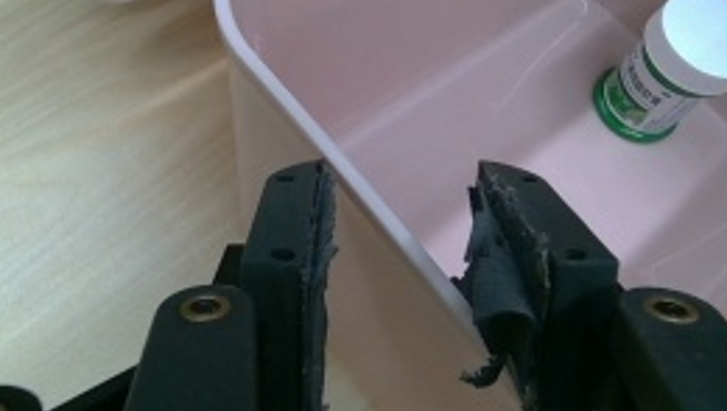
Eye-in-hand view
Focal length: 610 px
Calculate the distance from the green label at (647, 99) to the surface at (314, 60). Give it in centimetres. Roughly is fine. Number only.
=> 14
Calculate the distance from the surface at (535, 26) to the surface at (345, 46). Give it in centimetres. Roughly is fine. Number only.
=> 13
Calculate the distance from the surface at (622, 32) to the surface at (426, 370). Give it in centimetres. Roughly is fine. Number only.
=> 24
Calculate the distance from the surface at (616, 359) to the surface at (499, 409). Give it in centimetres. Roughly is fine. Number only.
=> 3
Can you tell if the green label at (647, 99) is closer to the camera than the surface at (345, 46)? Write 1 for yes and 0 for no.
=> 0
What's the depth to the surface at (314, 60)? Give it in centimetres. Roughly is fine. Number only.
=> 18
